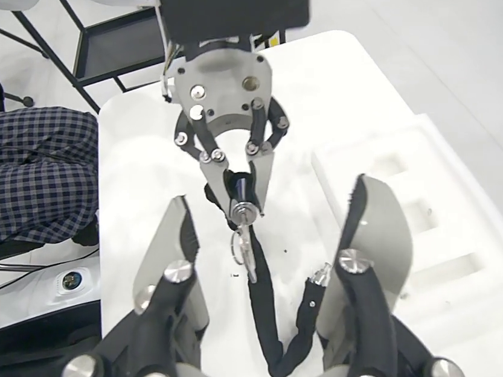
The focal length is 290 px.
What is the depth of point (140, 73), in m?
1.554
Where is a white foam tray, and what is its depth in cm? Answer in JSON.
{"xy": [470, 263], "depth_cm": 37.2}
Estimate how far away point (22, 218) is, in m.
0.633
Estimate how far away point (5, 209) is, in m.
0.612
